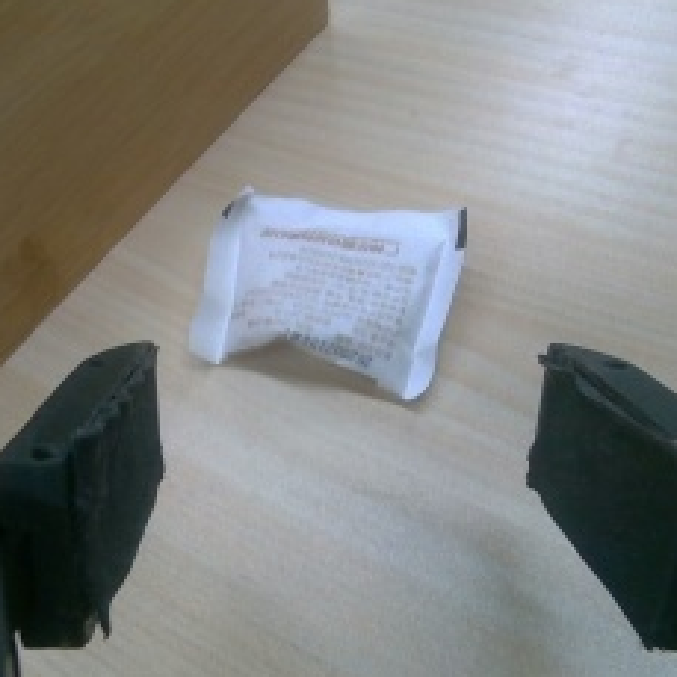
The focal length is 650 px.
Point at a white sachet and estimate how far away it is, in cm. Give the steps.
Location: (335, 297)
Opposite edges: (209, 260), (450, 307)
Size in the image = √((450 − 209)² + (307 − 260)²) = 246 px
True size ≈ 6.0 cm
Distance = focal length × true size ÷ size in the image = 650 × 6.0 ÷ 246 = 15.9 cm
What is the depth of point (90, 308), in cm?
17.6
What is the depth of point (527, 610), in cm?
12.1
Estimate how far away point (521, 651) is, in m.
0.12
